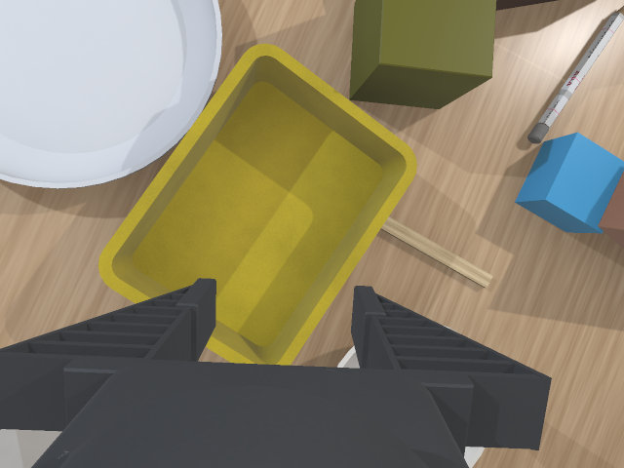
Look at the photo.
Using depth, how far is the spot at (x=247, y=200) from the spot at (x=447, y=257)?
0.126 m
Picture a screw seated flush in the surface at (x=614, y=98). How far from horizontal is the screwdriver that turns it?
90°
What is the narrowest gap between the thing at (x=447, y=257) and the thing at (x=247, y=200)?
0.006 m
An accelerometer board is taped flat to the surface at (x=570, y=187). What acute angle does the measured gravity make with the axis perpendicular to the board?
0°
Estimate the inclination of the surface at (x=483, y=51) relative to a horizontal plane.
0°
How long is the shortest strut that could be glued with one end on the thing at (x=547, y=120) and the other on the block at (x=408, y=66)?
0.061 m
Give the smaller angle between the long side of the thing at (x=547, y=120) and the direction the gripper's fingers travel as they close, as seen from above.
57°
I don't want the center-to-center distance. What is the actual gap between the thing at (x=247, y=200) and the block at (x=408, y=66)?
0.016 m
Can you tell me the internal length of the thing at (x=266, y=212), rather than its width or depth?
0.127 m
